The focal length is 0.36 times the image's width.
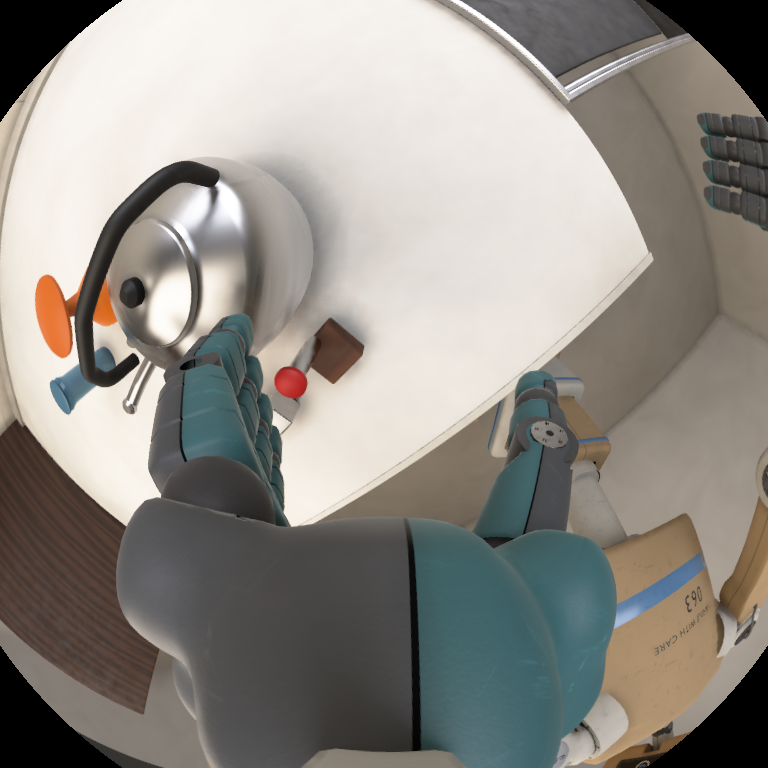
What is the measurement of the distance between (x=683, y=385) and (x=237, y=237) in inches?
99.31

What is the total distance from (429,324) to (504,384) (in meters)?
0.150

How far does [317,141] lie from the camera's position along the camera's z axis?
0.228 metres

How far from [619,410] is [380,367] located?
6.814 ft

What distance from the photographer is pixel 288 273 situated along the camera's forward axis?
19.8 centimetres

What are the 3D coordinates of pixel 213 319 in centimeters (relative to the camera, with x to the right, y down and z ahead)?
(-12.5, -4.7, 17.6)

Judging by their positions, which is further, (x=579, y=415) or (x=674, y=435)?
(x=674, y=435)

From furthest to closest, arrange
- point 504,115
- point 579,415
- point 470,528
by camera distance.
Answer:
1. point 470,528
2. point 579,415
3. point 504,115

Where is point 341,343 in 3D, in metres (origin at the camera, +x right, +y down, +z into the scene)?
(-0.051, -0.048, 0.329)

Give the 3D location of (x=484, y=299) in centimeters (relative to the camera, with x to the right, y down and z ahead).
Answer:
(12.6, -10.6, 32.6)

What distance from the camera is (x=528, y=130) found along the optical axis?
205 mm

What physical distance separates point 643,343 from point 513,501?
2.038 metres

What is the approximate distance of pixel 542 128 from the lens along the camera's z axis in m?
0.200

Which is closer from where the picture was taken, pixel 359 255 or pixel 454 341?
pixel 359 255

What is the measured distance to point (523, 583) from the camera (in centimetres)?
3.1

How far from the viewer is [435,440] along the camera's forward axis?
17.45 inches

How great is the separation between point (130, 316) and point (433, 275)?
12.33 inches

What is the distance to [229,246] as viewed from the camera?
15.3 cm

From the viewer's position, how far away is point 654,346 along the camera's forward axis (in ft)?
4.113

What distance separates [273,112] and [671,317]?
7.467 ft

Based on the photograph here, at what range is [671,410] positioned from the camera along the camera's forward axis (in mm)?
1225

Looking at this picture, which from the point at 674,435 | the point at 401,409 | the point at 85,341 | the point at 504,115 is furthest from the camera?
the point at 674,435

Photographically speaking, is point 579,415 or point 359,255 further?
point 579,415
